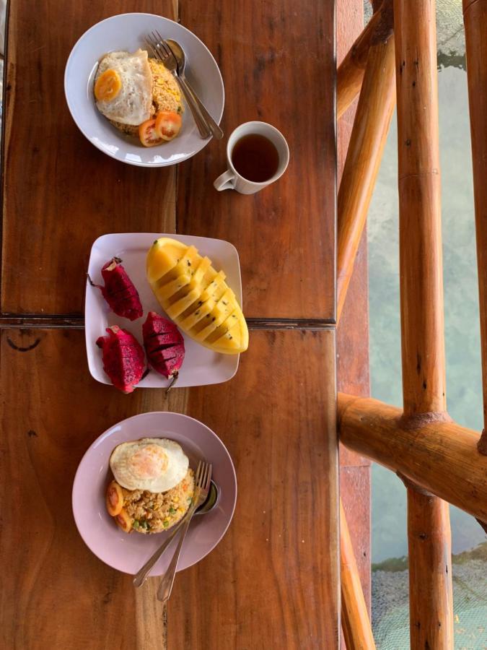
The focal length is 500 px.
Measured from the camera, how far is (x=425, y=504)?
0.78m

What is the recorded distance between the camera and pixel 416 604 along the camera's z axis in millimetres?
777

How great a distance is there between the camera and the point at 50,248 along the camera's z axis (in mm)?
798

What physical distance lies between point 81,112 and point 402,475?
0.75m

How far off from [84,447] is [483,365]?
60cm

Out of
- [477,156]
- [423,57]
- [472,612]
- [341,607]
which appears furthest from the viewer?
[472,612]

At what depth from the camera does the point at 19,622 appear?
78 cm

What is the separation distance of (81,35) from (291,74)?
36cm

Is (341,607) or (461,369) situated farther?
(461,369)

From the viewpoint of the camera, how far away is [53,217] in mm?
801

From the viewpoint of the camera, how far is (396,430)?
808 mm

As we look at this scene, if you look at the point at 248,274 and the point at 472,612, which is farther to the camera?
the point at 472,612

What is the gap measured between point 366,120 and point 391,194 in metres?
0.98

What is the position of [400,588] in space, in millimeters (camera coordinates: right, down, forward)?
(538, 904, 1731)

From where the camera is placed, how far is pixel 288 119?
88 centimetres

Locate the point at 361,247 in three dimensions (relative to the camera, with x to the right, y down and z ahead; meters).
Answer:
(0.34, -0.22, 1.44)

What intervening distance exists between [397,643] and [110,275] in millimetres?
1615

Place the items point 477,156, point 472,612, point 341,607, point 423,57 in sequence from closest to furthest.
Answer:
1. point 477,156
2. point 423,57
3. point 341,607
4. point 472,612

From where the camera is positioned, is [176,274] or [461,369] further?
[461,369]

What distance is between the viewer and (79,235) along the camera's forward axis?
2.64ft

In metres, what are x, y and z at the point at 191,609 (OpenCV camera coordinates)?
(-0.08, 0.46, 0.82)

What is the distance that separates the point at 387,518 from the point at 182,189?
1488mm

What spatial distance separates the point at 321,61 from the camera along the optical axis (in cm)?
89
